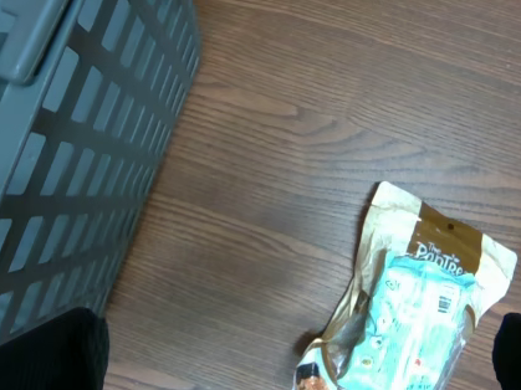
[request] If the wrist turned the camera toward the grey basket at (47, 51), would it be turning right or left?
[reply] left
[request] If the picture stays fixed, which way must the frame move to put the grey basket at (47, 51) in the centre, left or right?
[reply] left
